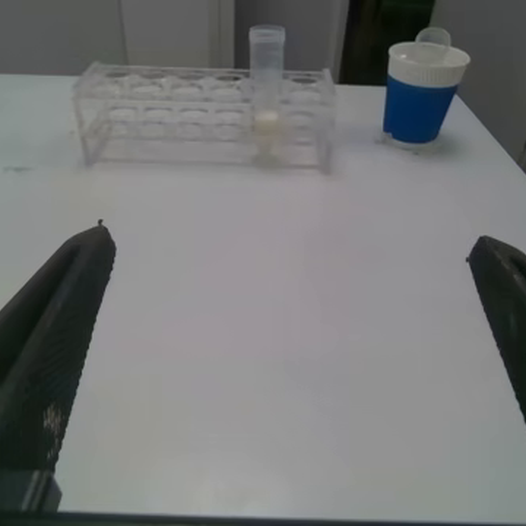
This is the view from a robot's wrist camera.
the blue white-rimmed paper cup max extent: 9.6 cm
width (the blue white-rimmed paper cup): 6.2 cm
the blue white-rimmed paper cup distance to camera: 45.2 cm
